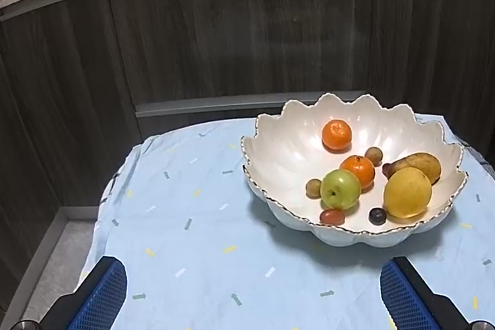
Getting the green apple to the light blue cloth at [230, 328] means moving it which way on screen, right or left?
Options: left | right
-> left
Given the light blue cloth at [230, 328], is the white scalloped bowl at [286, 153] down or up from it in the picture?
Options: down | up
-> up
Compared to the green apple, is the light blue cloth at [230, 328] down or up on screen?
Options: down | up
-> down
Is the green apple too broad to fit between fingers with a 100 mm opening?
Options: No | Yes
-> No
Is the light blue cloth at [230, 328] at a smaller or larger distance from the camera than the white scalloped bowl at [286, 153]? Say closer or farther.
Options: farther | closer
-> closer
